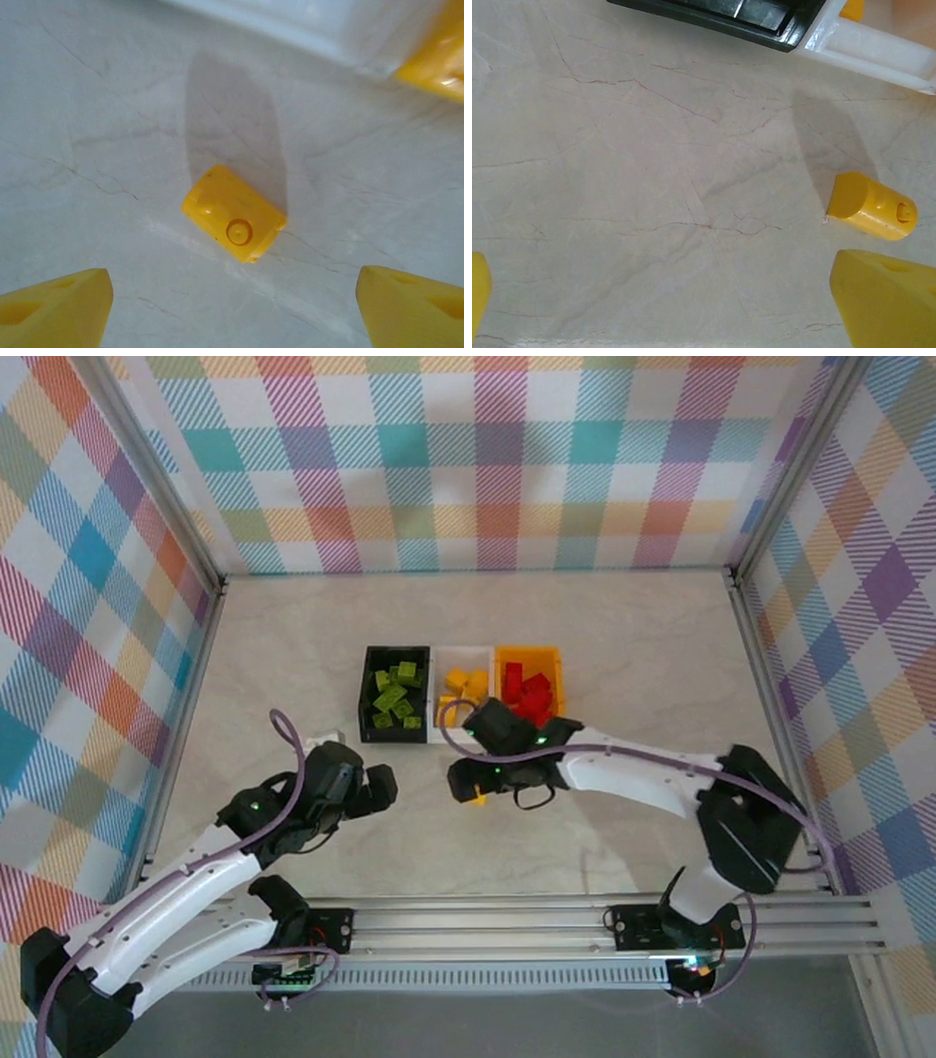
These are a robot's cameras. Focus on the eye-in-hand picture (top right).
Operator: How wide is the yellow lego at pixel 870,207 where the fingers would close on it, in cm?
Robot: 3.3 cm
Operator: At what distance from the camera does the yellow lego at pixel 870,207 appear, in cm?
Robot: 21.3 cm
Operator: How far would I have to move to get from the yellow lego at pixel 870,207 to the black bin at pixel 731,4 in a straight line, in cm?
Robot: 15.2 cm
